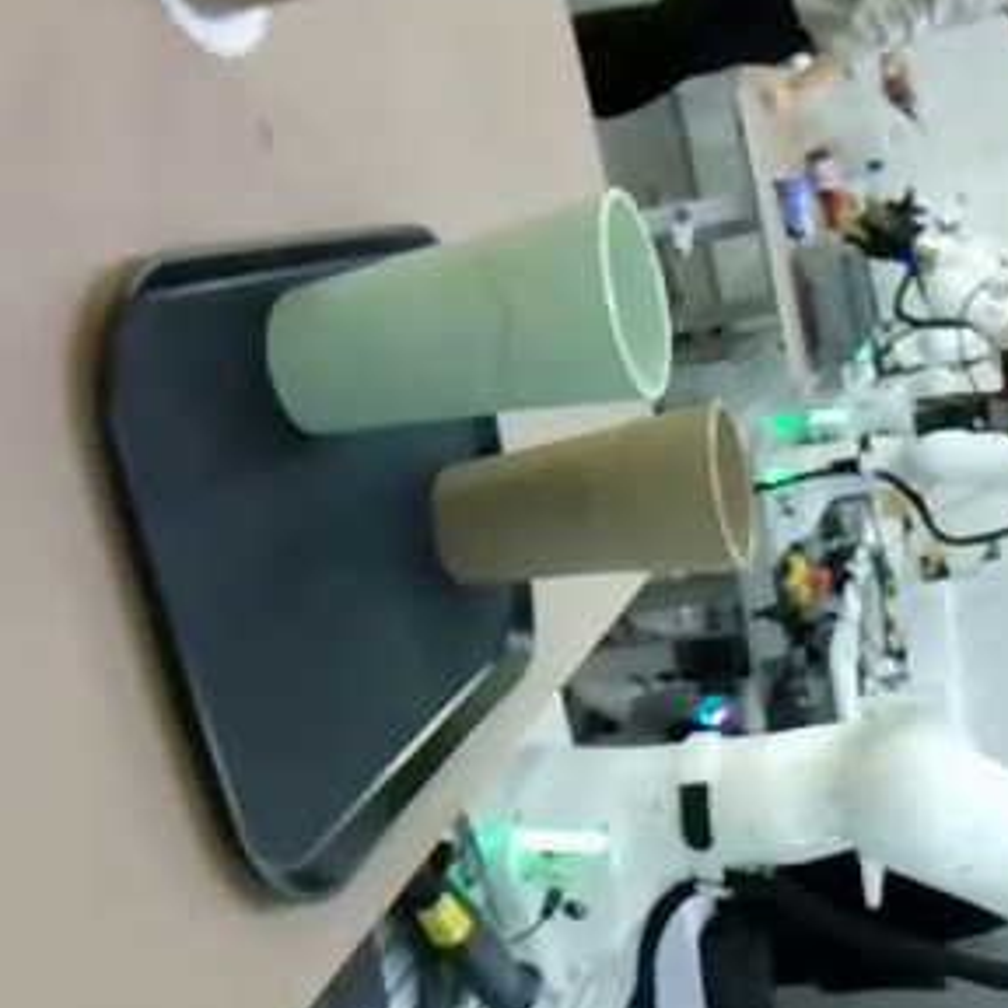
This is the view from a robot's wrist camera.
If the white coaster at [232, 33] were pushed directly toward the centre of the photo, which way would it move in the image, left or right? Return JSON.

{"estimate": "right"}

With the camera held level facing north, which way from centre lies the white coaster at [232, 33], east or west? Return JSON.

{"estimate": "west"}

